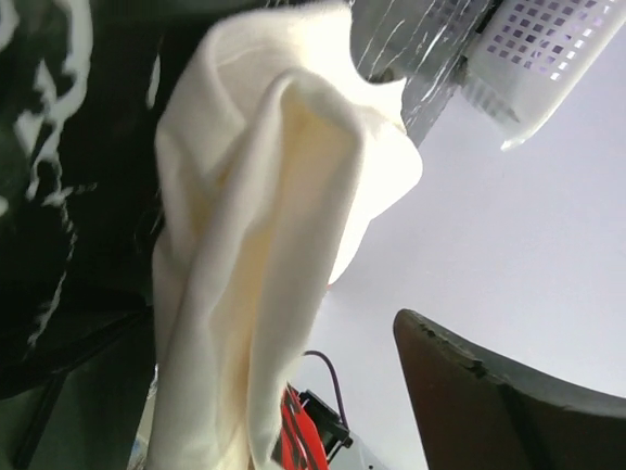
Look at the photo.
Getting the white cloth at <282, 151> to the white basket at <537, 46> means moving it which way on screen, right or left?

right

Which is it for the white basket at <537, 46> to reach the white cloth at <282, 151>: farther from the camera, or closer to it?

closer

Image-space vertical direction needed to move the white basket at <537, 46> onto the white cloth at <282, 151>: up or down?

down

